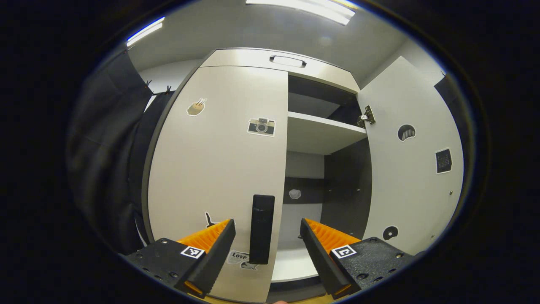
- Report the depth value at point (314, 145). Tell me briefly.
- Depth: 437 millimeters.
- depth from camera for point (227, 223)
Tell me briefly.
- Around 131 millimeters.
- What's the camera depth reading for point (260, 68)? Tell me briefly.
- 307 millimeters, roughly.
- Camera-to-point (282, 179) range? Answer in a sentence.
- Point (282, 179) sits about 228 millimeters away.
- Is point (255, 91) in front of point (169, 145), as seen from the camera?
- Nope.
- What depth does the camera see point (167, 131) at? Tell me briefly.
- Maybe 216 millimeters.
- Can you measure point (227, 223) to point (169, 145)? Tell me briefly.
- Approximately 198 millimeters.
